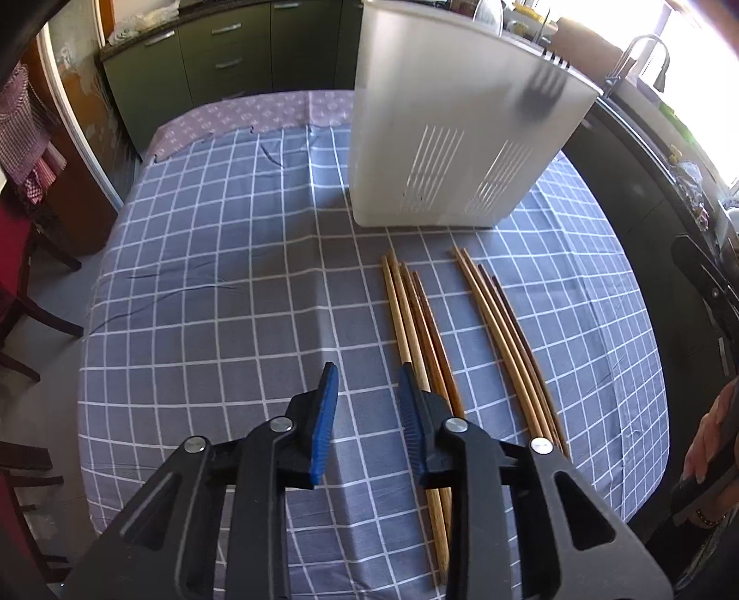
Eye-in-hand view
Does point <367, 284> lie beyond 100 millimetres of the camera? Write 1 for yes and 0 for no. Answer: 1
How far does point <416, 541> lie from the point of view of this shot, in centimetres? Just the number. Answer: 12.7
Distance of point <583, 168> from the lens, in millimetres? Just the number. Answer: 552
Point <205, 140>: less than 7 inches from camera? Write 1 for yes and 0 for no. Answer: 0
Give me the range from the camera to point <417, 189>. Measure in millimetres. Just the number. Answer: 173
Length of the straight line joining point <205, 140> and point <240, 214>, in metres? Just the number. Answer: 0.139
